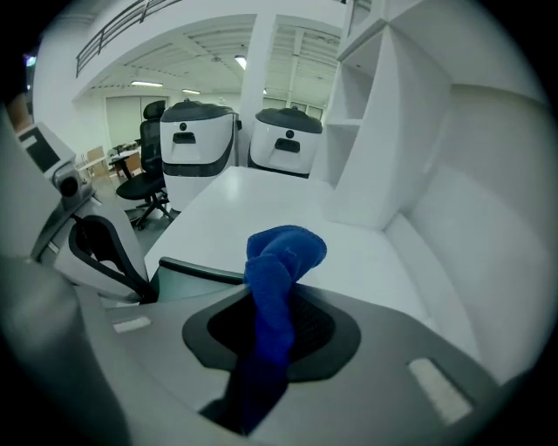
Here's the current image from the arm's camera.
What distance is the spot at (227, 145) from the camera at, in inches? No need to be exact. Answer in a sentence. From the viewpoint of this photo, the spot at (227, 145) is 34 inches away.
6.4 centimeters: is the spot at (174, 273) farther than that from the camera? Yes
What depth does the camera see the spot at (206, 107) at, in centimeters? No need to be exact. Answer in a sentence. The spot at (206, 107) has a depth from the camera of 63 centimeters.
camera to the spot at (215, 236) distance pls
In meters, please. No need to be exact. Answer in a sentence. In camera coordinates, the spot at (215, 236) has a depth of 0.25 meters.
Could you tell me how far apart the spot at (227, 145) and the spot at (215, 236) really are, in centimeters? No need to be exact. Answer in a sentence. The segment joining the spot at (227, 145) and the spot at (215, 236) has a length of 88 centimeters.
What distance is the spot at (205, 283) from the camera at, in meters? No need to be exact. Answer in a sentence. Looking through the camera, the spot at (205, 283) is about 0.11 meters away.
